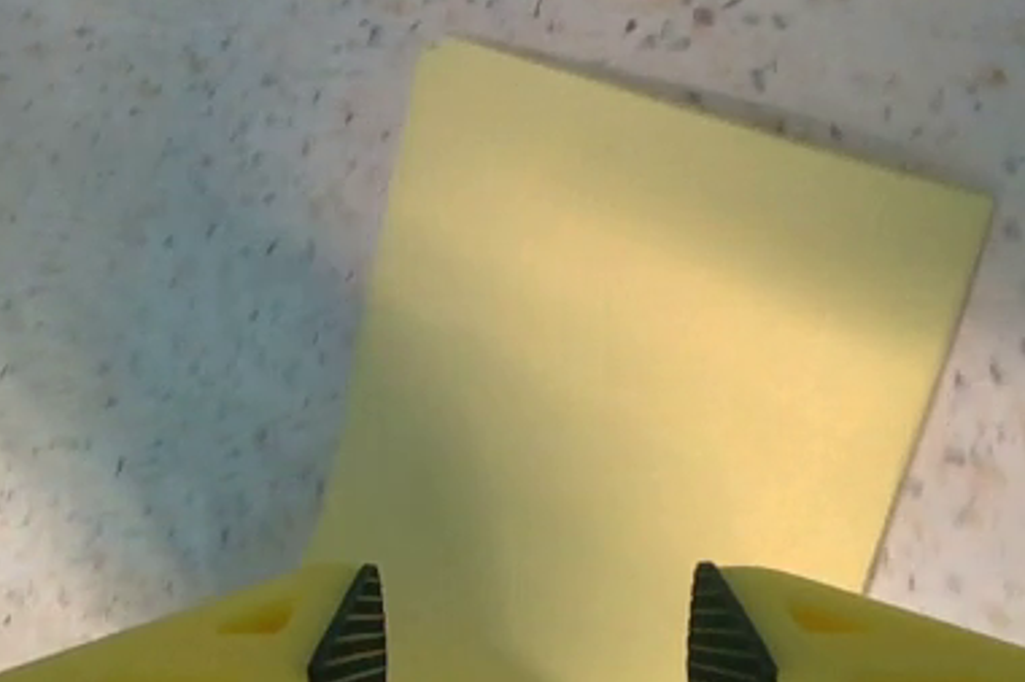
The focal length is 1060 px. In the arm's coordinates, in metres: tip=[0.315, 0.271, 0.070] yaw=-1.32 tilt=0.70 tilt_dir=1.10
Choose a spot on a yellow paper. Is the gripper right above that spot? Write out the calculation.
Yellow paper: at (659, 327)
Where the gripper would land: (787, 457)
Gap right in the image ~ -0.021 m
Gap up in the image ~ 0.017 m
Image right, in the arm's axes = (cos(yaw), sin(yaw)) = (cos(-1.32), sin(-1.32)) = (0.248, -0.969)
Image up, in the arm's axes = (-sin(yaw), cos(yaw)) = (0.969, 0.248)
Move = gap right * image right + gap up * image up = -0.021 * (0.248, -0.969) + 0.017 * (0.969, 0.248) = (0.011, 0.025) m
Goal = tip + move = (0.315, 0.271) + (0.011, 0.025) = (0.326, 0.296) m
Length of the move = sqrt(0.011**2 + 0.025**2) = 0.027 m
Lined up (within 0.02 m)? 0.027 >= 0.02, so no
